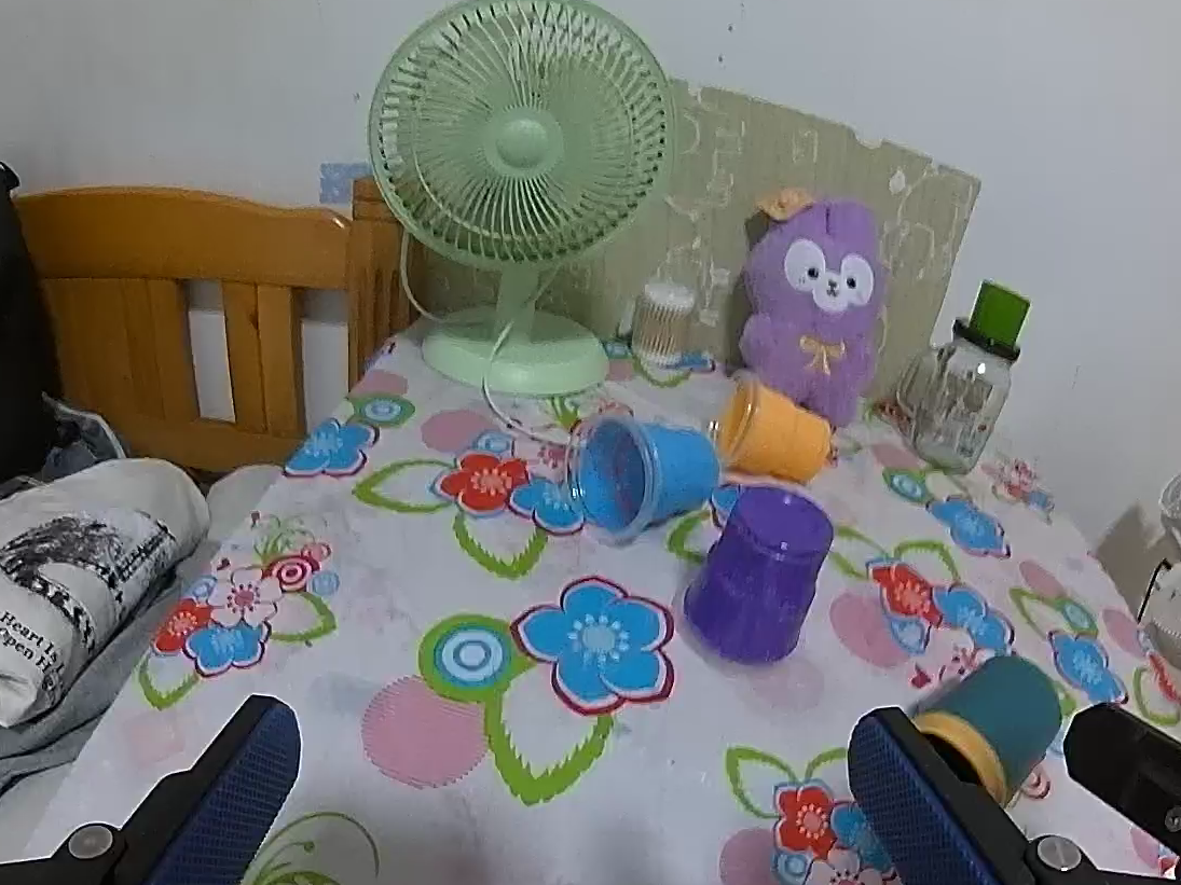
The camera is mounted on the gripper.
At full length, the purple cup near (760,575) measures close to 0.096 m.
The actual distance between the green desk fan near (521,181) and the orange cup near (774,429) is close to 0.255 m.
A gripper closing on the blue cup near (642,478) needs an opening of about 0.093 m.
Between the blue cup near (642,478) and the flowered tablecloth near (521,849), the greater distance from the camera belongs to the blue cup.
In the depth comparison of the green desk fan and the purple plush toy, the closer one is the green desk fan.
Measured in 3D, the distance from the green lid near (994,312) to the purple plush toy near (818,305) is 0.174 m.
